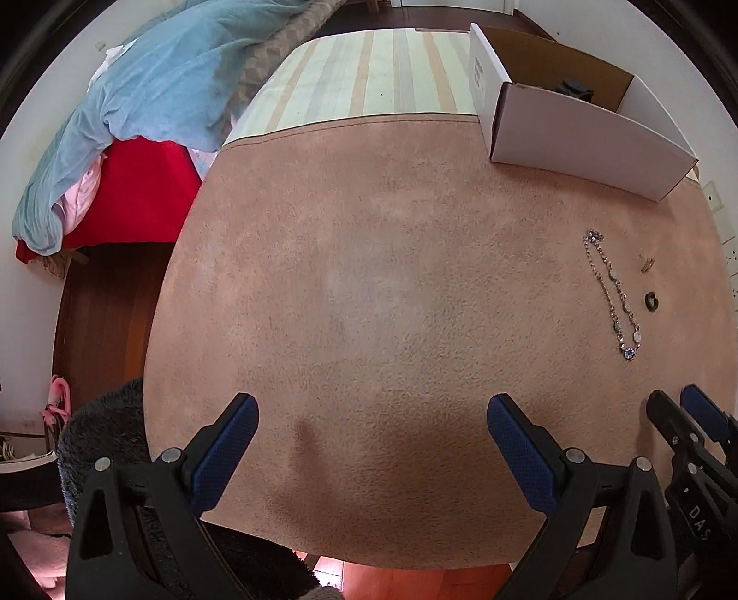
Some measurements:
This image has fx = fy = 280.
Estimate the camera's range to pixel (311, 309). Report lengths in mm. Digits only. 163
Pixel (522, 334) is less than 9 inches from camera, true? Yep
